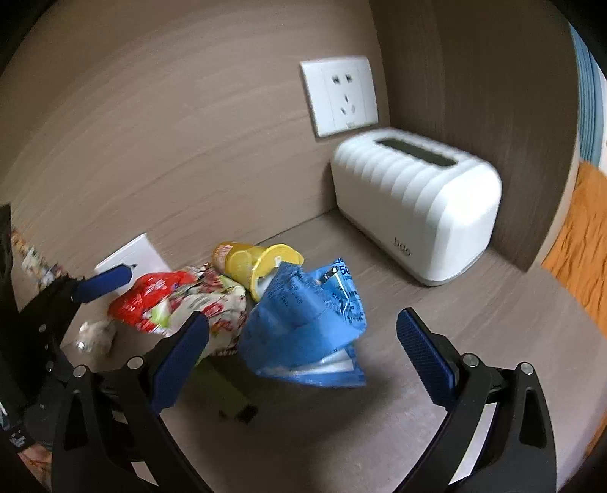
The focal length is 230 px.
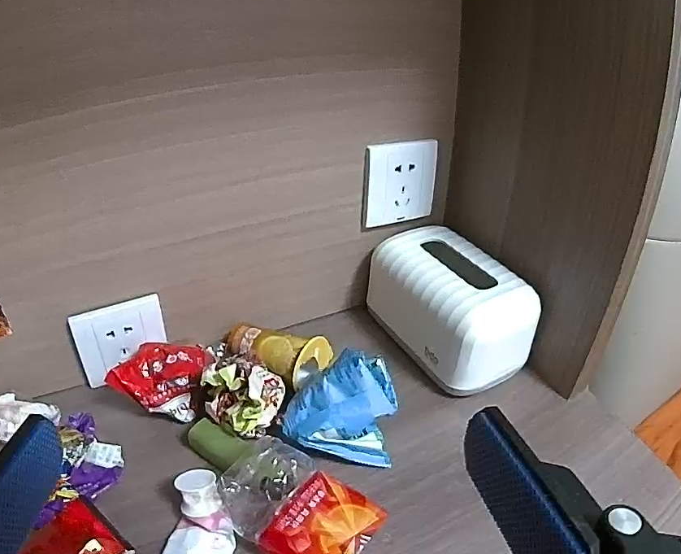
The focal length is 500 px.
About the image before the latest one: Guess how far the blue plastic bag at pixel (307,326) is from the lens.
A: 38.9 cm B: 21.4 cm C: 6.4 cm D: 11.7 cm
D
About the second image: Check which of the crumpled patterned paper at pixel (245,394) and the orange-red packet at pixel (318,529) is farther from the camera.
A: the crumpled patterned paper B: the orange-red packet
A
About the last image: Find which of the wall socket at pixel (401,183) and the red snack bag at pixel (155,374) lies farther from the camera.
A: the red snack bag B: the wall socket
B
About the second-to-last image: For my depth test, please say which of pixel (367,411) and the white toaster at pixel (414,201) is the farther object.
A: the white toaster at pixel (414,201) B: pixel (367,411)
A
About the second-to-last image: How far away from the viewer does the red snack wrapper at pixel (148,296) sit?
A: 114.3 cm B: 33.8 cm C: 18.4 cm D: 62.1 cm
C
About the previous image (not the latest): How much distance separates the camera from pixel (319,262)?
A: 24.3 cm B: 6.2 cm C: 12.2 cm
A
